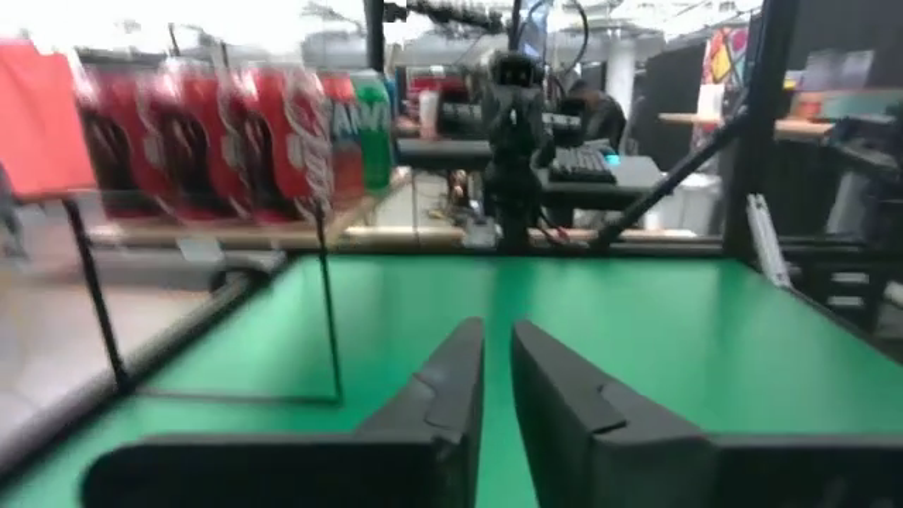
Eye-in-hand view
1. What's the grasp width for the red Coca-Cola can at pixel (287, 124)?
6.0 centimetres.
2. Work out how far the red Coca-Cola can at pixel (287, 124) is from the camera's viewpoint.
32.8 centimetres.
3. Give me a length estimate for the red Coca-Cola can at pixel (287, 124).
11.3 centimetres.
